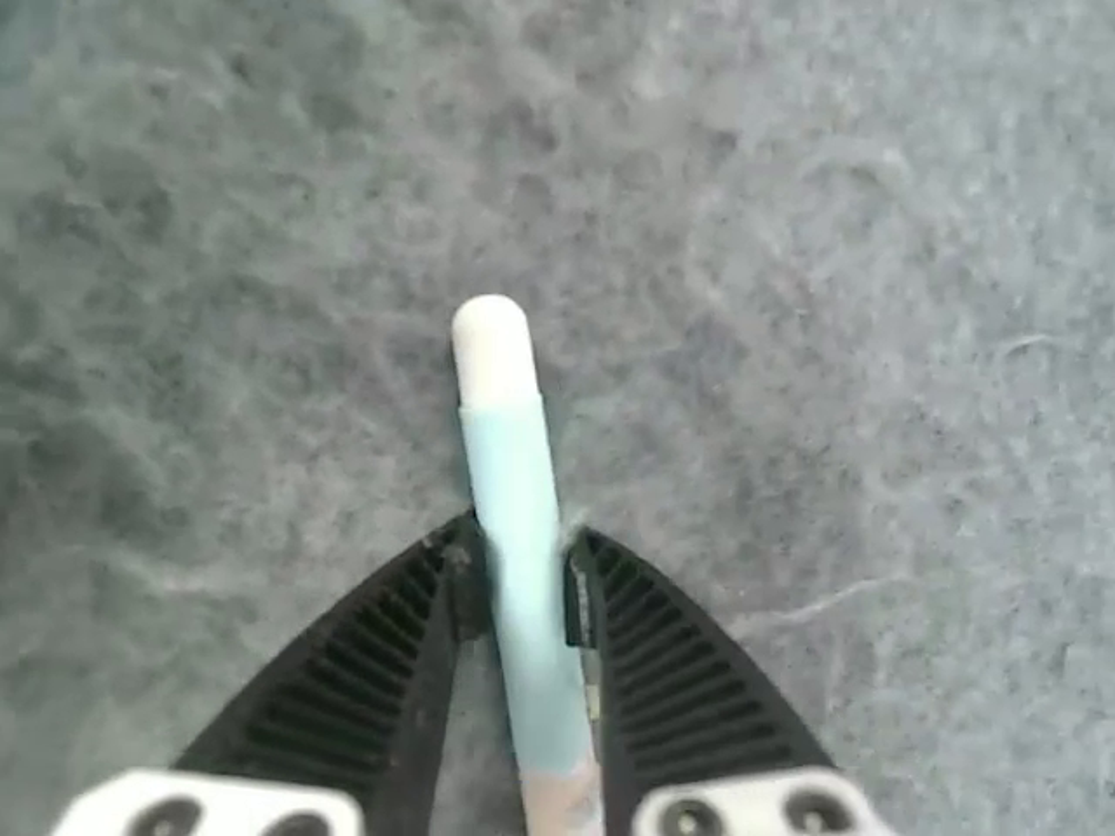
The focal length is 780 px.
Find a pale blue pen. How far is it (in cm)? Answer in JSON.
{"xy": [500, 399], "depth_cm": 13.2}
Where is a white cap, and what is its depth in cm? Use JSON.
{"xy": [493, 352], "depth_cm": 13.1}
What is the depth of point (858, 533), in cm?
15.2
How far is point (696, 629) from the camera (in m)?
0.11
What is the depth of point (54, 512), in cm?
11.7
